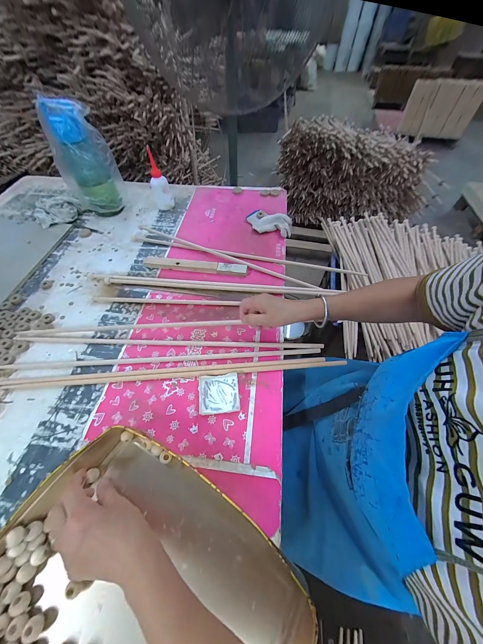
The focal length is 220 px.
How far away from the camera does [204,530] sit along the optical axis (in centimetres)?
31.5

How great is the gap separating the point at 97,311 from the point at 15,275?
29.2 cm

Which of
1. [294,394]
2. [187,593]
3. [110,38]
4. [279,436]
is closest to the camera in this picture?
[187,593]

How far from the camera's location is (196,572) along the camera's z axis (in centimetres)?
28.9

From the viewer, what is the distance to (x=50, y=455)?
1.239ft

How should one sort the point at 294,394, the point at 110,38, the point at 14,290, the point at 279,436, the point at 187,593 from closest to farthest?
the point at 187,593
the point at 279,436
the point at 294,394
the point at 14,290
the point at 110,38

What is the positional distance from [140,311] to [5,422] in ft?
1.035

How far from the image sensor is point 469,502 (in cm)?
17.3

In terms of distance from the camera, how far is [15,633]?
0.259 m

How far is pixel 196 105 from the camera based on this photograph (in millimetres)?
1719

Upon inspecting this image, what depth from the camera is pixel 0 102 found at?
105.3 centimetres

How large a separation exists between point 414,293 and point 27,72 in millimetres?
1831

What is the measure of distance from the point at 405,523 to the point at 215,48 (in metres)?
1.910

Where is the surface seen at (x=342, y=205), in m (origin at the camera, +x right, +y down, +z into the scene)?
(0.673, -0.778, 1.459)

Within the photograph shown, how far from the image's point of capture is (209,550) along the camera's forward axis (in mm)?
302

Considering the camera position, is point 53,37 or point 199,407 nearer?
point 199,407

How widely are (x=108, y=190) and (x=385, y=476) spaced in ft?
3.091

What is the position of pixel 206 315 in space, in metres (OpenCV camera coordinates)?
(-0.086, -0.015, 0.535)

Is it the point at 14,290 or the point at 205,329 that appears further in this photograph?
the point at 14,290

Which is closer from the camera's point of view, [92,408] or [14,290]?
[92,408]

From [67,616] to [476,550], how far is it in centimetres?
45.2

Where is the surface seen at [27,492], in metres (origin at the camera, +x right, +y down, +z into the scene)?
(-0.340, 0.271, 0.349)

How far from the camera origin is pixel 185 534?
311 mm
